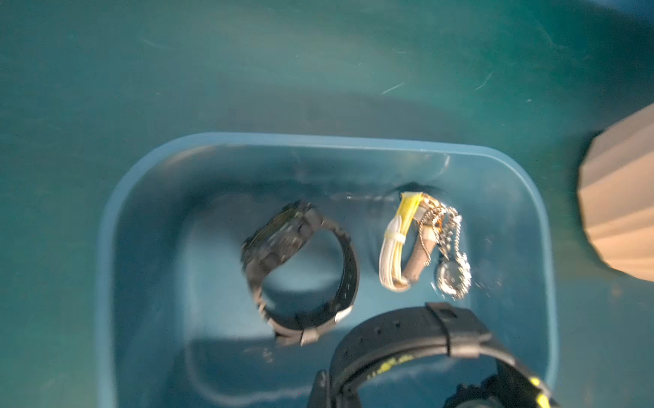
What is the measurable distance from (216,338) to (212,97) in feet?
0.51

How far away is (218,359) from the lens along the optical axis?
0.16 m

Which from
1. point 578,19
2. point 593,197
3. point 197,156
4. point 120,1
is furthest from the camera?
point 578,19

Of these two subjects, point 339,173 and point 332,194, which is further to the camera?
point 332,194

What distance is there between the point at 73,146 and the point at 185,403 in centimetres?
16.7

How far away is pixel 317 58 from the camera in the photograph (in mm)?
206

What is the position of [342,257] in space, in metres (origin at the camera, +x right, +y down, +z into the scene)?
(0.011, 0.038, 0.182)

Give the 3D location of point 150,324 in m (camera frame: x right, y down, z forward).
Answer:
(-0.097, 0.062, 0.136)

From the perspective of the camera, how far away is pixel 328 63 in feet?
0.68

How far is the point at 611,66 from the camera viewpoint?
267mm

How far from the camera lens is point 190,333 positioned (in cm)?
15.7

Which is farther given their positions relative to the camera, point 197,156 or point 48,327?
point 48,327

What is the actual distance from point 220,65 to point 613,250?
1.184 ft

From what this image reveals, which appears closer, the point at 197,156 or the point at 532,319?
the point at 197,156

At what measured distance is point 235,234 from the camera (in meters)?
0.17

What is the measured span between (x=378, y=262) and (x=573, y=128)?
0.24 metres

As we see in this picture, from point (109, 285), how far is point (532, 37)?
1.232 feet

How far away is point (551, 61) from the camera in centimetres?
25.3

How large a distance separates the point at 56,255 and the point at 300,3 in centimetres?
23.5

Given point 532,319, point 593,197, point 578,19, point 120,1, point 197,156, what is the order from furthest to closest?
point 578,19
point 593,197
point 120,1
point 532,319
point 197,156

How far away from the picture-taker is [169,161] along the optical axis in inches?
4.61

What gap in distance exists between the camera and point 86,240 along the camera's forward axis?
16.1cm

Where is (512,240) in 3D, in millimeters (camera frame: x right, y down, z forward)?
(122, 23, 160)
